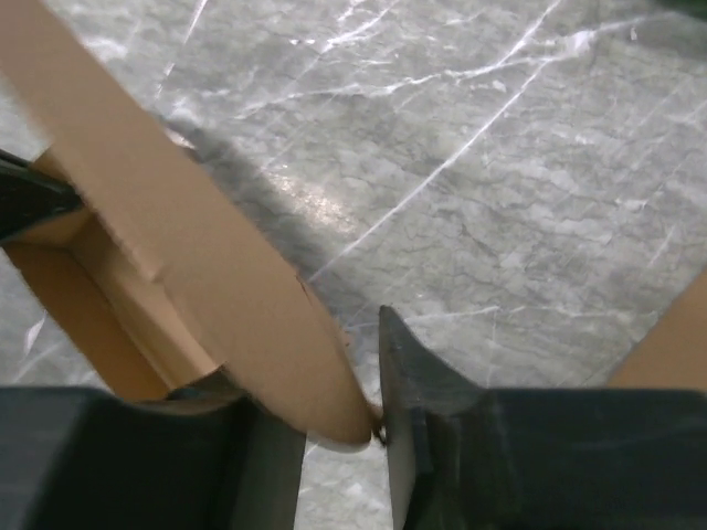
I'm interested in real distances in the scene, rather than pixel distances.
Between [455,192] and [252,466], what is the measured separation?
0.717 ft

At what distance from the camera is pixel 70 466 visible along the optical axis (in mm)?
33

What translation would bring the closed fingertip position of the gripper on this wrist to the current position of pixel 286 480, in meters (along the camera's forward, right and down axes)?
(-0.049, -0.012, 0.032)

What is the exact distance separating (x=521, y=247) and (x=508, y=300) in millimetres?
32

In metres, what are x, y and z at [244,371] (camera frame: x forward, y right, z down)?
(0.080, -0.022, 0.020)

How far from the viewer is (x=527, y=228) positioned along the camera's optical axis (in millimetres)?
257

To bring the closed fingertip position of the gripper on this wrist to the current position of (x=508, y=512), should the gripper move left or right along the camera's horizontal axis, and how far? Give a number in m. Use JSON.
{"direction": "right", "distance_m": 0.016}

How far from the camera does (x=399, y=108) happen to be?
268 millimetres

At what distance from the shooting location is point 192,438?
0.157ft

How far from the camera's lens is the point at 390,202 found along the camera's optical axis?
265mm

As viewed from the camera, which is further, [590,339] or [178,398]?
[590,339]

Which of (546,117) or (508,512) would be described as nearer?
(508,512)

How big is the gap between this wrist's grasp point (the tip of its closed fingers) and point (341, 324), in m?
0.116

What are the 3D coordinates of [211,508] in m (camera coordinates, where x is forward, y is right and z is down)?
(0.061, -0.021, 0.035)

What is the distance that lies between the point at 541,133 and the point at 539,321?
11.3 cm

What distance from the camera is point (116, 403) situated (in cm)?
3.9

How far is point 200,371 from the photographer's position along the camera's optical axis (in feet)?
0.870

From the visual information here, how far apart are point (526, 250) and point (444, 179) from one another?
0.064 metres

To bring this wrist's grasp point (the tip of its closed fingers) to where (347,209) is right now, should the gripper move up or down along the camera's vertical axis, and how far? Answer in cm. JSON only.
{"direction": "up", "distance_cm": 5.1}

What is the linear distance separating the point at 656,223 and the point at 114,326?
329 mm

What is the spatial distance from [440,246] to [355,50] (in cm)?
13.5

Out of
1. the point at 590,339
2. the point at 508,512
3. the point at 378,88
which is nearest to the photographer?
the point at 508,512

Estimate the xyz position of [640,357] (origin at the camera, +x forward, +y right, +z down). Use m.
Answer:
(0.238, 0.154, 0.052)

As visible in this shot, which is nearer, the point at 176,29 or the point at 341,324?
the point at 341,324

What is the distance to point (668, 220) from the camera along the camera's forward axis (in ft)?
0.819

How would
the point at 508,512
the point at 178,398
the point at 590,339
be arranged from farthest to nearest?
the point at 590,339, the point at 178,398, the point at 508,512

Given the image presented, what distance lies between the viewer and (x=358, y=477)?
0.843 feet
